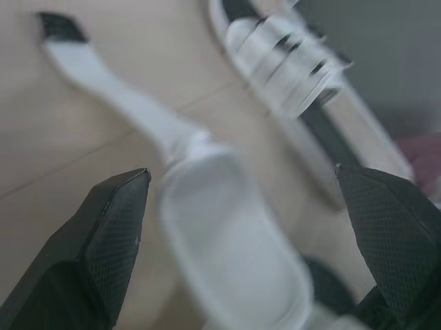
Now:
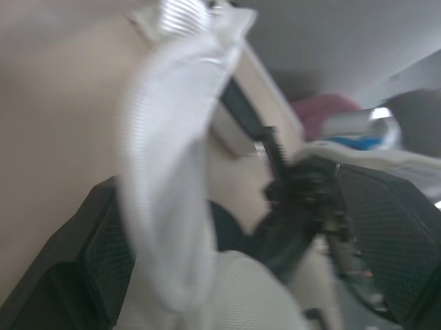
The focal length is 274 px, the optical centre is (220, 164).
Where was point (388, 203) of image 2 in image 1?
on the gripper
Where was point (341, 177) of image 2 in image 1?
on the gripper
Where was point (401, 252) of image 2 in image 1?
on the gripper
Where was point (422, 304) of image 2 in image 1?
on the gripper
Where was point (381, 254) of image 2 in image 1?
on the gripper
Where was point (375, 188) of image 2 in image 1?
on the gripper
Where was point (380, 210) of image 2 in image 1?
on the gripper
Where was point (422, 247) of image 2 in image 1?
on the gripper
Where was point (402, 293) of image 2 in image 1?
on the gripper
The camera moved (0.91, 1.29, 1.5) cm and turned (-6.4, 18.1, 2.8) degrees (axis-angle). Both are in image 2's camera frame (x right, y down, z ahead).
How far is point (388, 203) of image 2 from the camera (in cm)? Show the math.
In image 1: it moves with the camera, so can't triangulate
Depth by eye ≈ 6.9 cm
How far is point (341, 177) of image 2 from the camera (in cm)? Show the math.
In image 1: it moves with the camera, so can't triangulate
Depth by eye ≈ 9.8 cm
